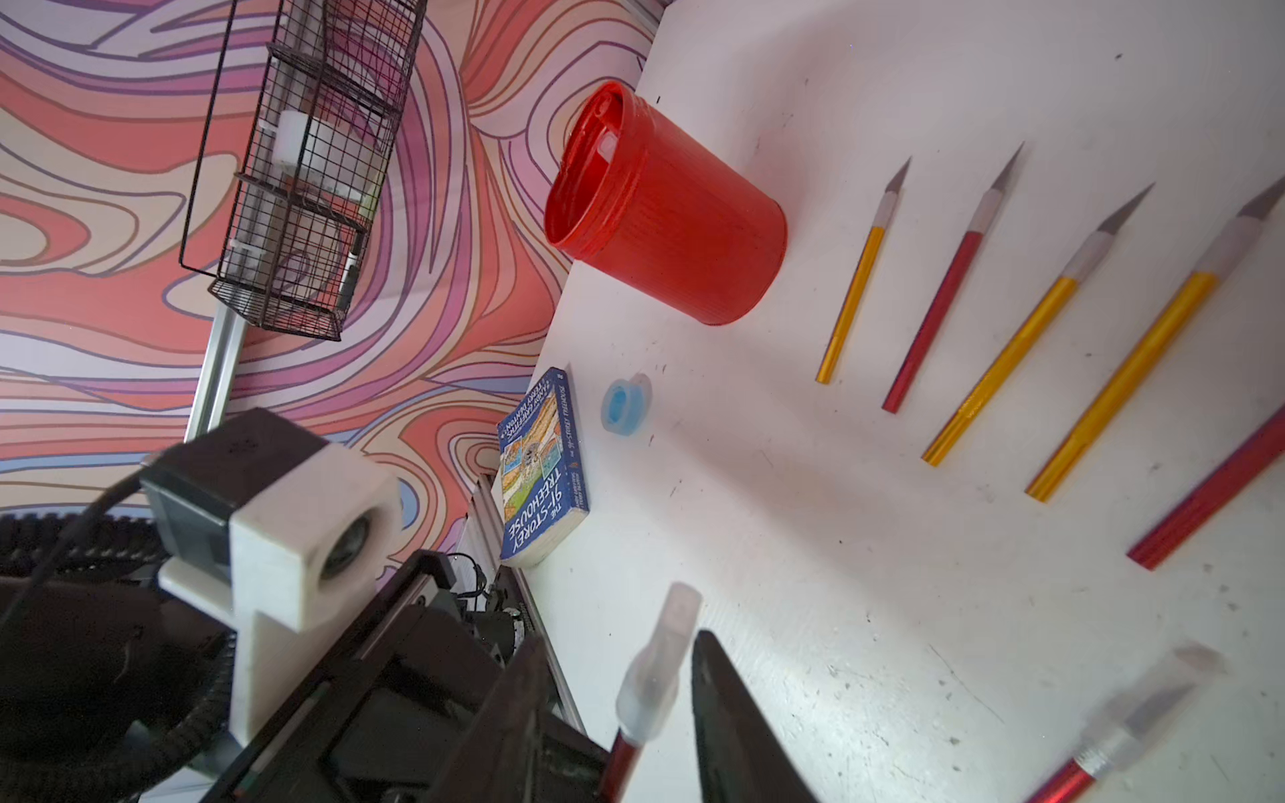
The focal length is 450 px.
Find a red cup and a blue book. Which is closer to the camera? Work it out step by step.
Red cup: at (649, 210), depth ≈ 28.0 cm
Blue book: at (542, 475), depth ≈ 52.6 cm
Depths: 28.0 < 52.6
Closer: red cup
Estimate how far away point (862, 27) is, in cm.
33.1
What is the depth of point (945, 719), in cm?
20.1
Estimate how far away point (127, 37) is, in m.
0.455
